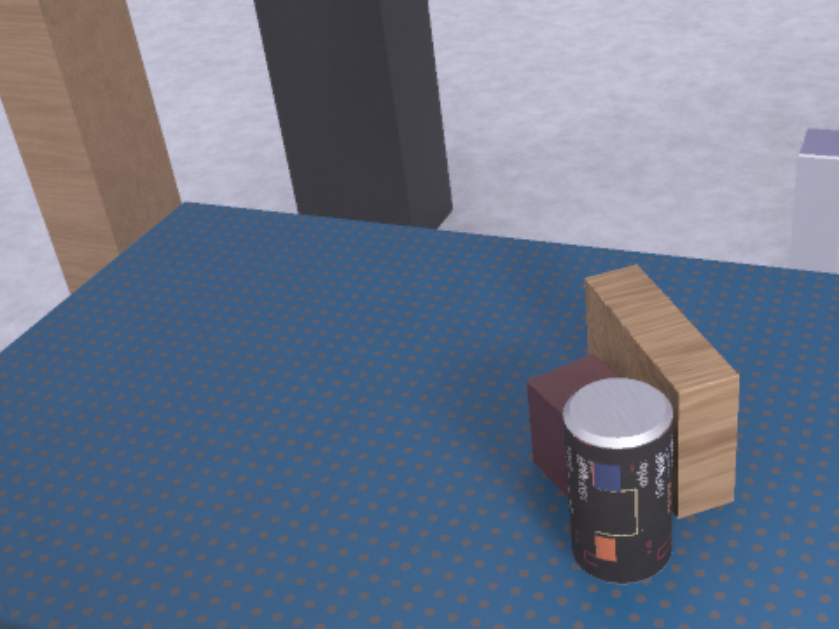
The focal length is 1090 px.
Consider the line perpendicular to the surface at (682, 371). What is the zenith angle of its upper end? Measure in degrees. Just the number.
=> 0
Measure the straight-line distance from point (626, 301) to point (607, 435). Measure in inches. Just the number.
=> 6.4
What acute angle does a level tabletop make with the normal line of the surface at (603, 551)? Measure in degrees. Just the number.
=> 0
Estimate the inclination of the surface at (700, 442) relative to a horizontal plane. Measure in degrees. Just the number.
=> 90
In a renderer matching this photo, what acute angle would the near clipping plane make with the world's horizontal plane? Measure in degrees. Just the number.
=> 57
